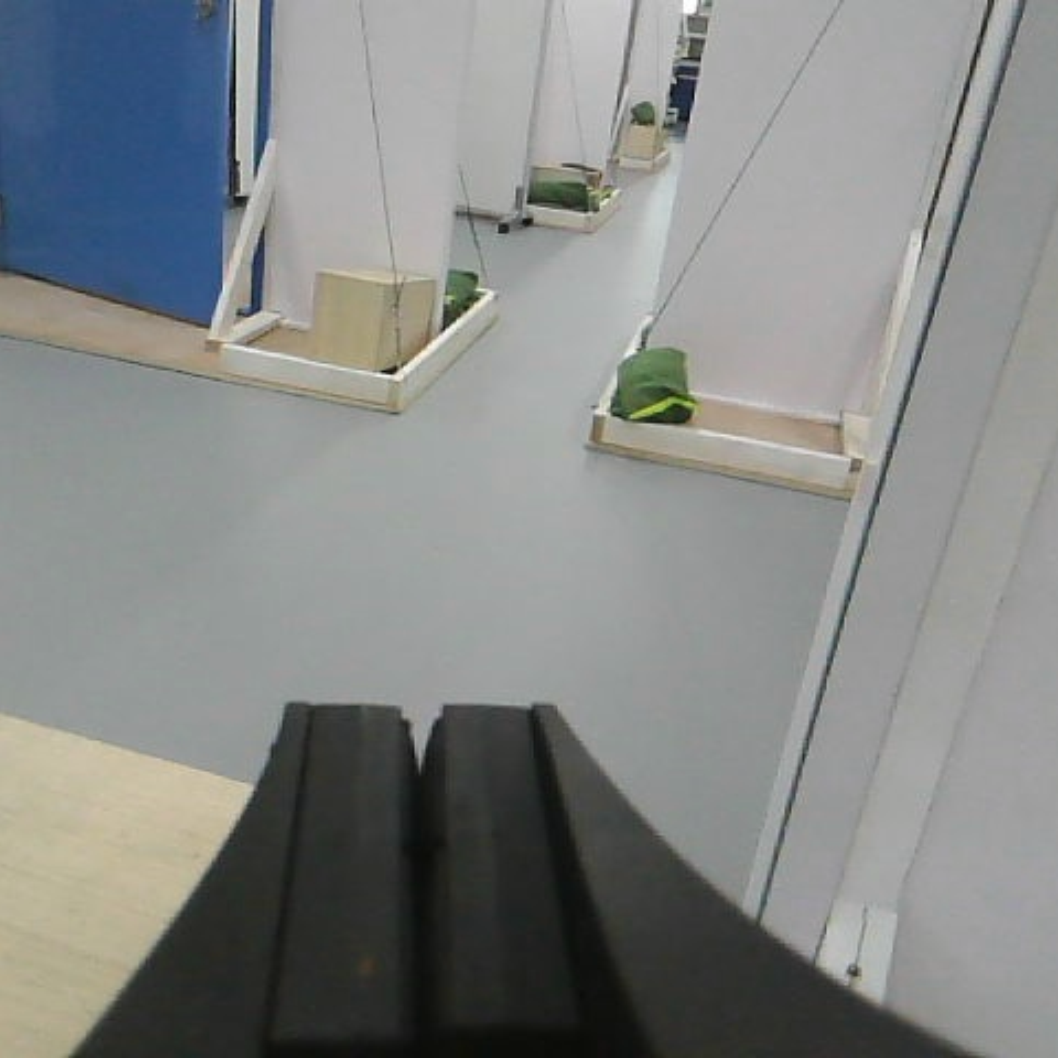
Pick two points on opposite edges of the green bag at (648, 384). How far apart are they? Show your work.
Actual size ≈ 17.6 cm
Edges: (618, 384), (686, 384)
Apparent size = 686 − 618 = 68 px
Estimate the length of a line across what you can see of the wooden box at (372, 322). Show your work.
Actual size ≈ 26.5 cm
Edges: (370, 369), (376, 272)
Apparent size = √((376 − 370)² + (369 − 272)²) = 97 px
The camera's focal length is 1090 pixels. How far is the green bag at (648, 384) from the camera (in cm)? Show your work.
Distance = focal length × actual size ÷ apparent size = 1090 × 17.6 ÷ 68 = 282.1 cm
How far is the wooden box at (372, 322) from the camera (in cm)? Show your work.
Distance = focal length × actual size ÷ apparent size = 1090 × 26.5 ÷ 97 = 297.8 cm
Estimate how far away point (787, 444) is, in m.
2.934
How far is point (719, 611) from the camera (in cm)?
208.7
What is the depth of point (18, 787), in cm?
145.5
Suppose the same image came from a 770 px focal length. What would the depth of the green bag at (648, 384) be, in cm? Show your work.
Distance = focal length × actual size ÷ apparent size = 770 × 17.6 ÷ 68 = 199.3 cm
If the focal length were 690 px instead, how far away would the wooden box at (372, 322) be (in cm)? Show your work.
Distance = focal length × actual size ÷ apparent size = 690 × 26.5 ÷ 97 = 188.5 cm
